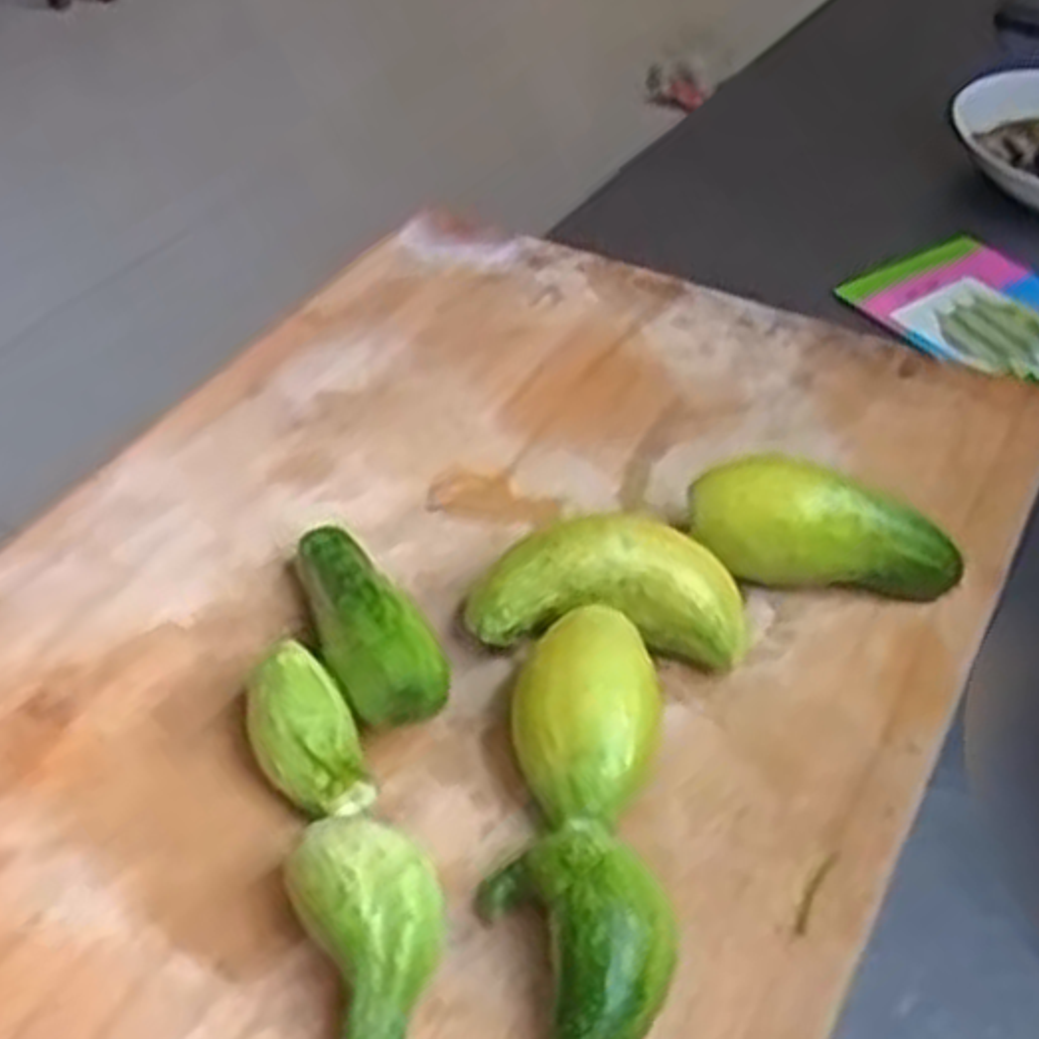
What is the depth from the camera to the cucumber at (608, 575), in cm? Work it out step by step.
Opposite edges: (463, 602), (749, 634)
Actual size across the view ~ 9.9 cm
Size in the image = sqrt((749 - 463)**2 + (634 - 602)**2) = 288 px
Focal length ~ 1500 px
Distance = focal length * actual size / size in the image = 1500 * 9.9 / 288 = 51.6 cm
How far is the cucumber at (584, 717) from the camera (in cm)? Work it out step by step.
Opposite edges: (586, 606), (584, 825)
Actual size across the view ~ 6.8 cm
Size in the image = sqrt((586 - 584)**2 + (825 - 606)**2) = 219 px
Distance = focal length * actual size / size in the image = 1500 * 6.8 / 219 = 46.6 cm
